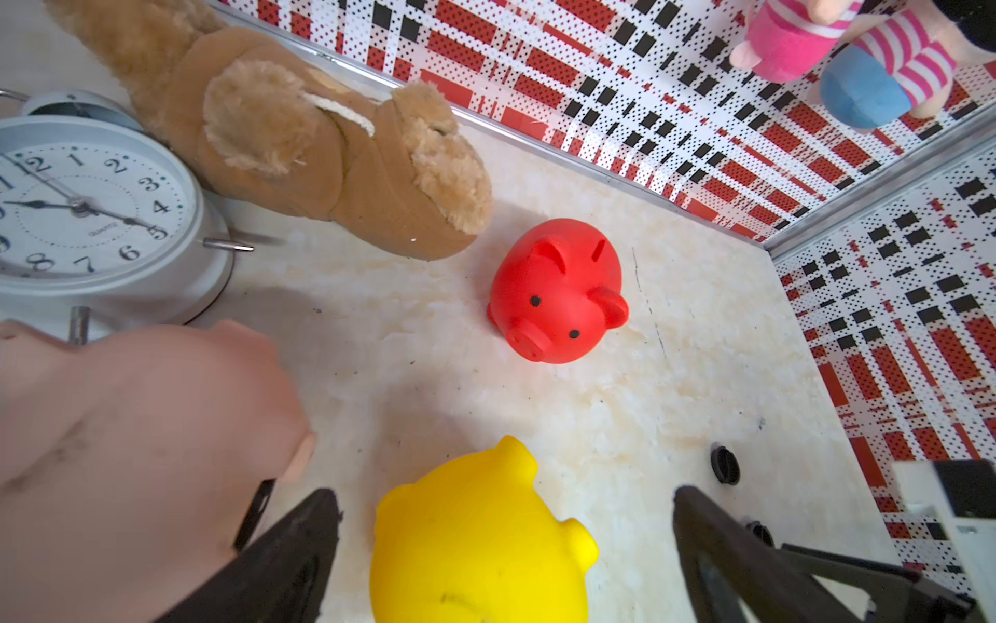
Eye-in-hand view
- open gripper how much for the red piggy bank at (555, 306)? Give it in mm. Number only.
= 108
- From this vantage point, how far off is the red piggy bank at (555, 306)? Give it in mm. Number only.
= 250
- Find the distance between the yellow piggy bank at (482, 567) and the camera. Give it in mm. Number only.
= 147
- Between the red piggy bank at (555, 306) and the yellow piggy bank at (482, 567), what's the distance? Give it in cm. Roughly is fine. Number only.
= 15
